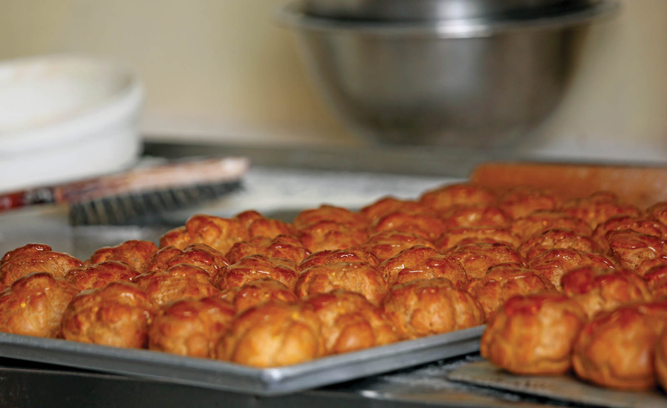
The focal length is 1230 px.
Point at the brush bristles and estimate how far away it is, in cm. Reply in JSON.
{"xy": [145, 204], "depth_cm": 103.1}
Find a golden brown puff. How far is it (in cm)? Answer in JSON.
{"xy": [273, 336], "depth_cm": 57.7}
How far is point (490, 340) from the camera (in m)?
0.59
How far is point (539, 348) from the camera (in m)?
0.58
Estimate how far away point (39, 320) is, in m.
0.63
